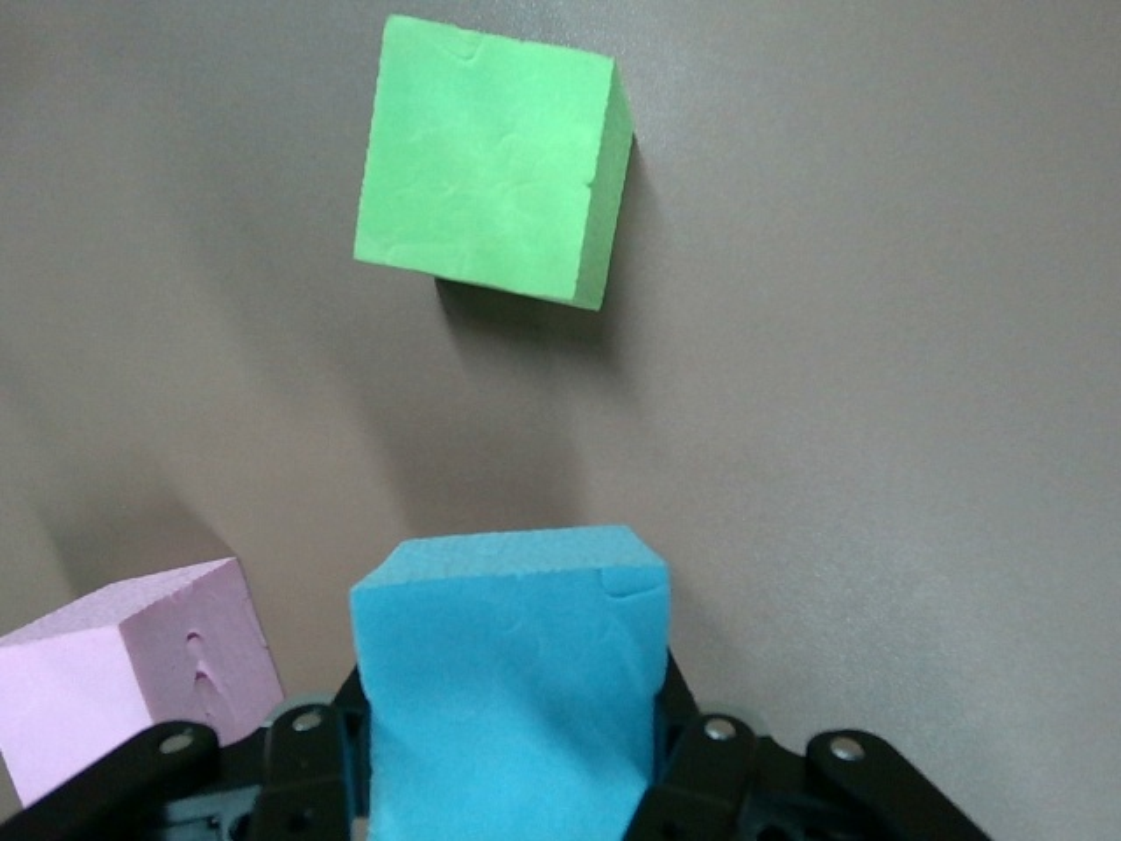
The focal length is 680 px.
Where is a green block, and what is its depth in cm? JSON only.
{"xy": [489, 160], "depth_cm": 16.9}
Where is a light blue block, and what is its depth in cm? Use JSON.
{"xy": [507, 673], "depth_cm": 12.3}
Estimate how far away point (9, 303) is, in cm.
26.2
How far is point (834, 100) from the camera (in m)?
0.210
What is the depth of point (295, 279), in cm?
24.4
